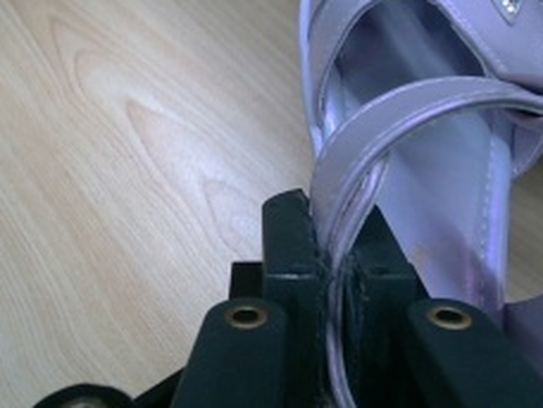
Estimate depth: the spot at pixel (94,285). Reply in plain English.
The depth of the spot at pixel (94,285) is 20.4 cm.
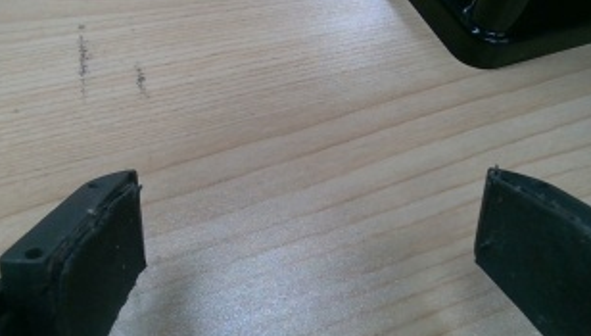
Estimate depth: the spot at pixel (102,292). Reply in plain English.
The depth of the spot at pixel (102,292) is 7.4 cm.
